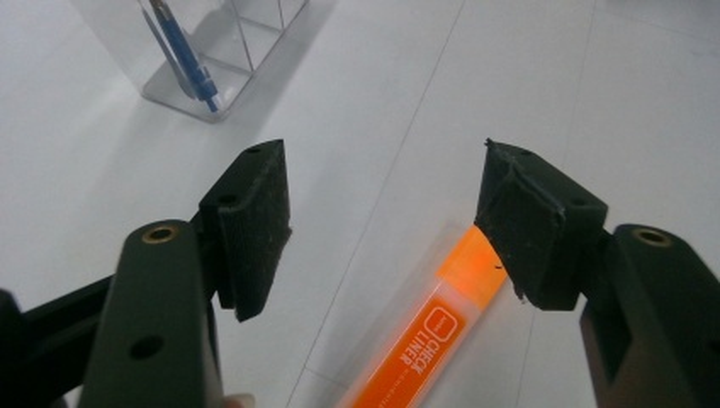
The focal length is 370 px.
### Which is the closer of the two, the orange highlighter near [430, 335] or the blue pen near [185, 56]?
the orange highlighter

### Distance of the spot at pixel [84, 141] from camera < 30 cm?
yes

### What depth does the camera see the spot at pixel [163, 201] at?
roughly 19.7 cm

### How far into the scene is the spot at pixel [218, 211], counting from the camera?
roughly 7.7 cm

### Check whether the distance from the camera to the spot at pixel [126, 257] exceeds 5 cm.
yes

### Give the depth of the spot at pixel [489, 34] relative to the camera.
roughly 25.7 cm

